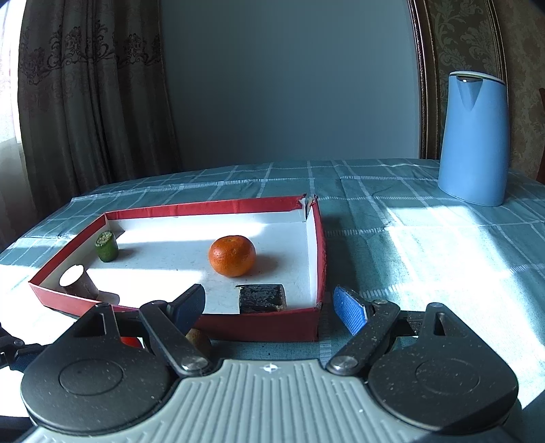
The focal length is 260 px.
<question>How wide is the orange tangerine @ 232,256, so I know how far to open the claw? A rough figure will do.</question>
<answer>46 mm</answer>
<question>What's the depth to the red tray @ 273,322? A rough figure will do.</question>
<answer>153 mm</answer>
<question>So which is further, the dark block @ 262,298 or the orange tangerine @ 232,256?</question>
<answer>The orange tangerine</answer>
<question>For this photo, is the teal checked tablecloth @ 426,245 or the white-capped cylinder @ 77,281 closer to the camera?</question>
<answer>The white-capped cylinder</answer>
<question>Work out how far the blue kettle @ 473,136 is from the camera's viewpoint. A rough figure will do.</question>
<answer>299 mm</answer>
